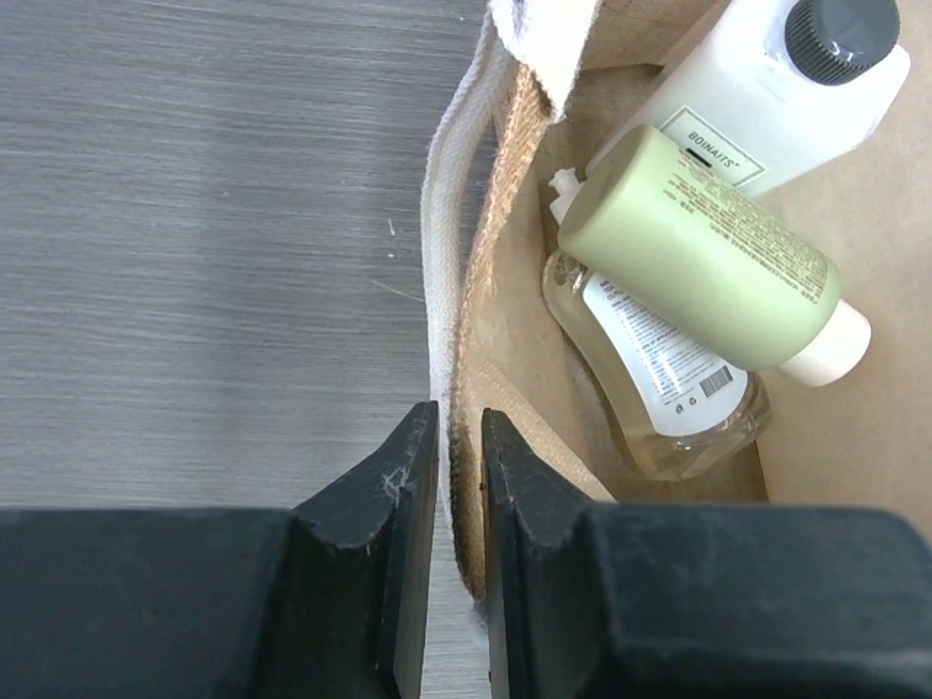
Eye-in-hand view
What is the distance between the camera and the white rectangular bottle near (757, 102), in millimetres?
225 millimetres
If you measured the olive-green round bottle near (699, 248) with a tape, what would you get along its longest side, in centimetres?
16.0 centimetres
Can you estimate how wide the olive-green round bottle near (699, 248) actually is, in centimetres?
6.6 centimetres
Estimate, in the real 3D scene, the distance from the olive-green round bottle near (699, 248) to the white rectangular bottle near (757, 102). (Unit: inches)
2.4 inches
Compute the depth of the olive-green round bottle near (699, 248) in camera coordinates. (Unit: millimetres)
251 millimetres
